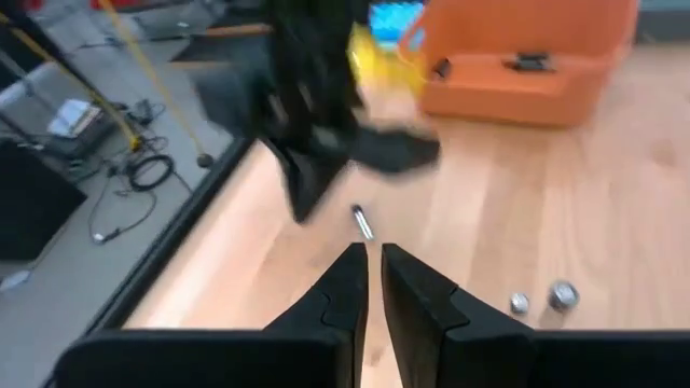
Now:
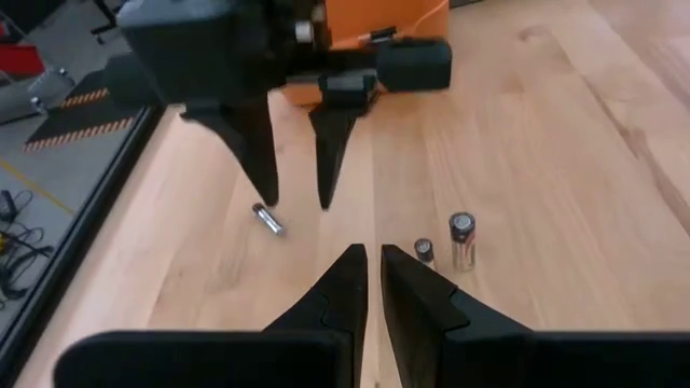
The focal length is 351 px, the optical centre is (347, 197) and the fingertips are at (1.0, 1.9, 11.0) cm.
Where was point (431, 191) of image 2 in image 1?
[537, 245]
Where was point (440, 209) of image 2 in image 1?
[542, 268]
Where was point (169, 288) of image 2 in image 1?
[276, 256]
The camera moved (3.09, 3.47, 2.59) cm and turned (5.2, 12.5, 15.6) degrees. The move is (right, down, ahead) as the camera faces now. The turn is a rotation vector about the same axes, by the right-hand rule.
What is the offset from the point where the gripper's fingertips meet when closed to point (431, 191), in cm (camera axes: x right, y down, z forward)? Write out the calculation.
Match in image 1: (537, 245)
Lens distortion: small
With the camera's turn undone = (537, 245) rotated by (-5.2, -12.5, -15.6) degrees = (459, 233)
Parallax in y = 233 − 191 = 42 px
Pixels from centre = 233 − 197 = 36 px
Depth = (focal length × move down − pixels from centre × move ahead) / parallax = (351 × 3.47 − 36 × 2.59) / 42 = (1217.97 − 93.24) / 42 = 1124.73 / 42 = 26.8 cm
Right of the camera = (x − centre x) × depth / focal length = (431 − 347) × 26.8 / 351 = 6.4 cm
Down from the camera = (y − centre y) × depth / focal length = (191 − 197) × 26.8 / 351 = -0.5 cm
From the fingertips = (right, down, depth) − fingertips = (6.4, -0.5, 26.8) − (1.0, 1.9, 11.0) = (5.4, -2.4, 15.8) cm
Between the fingers? no
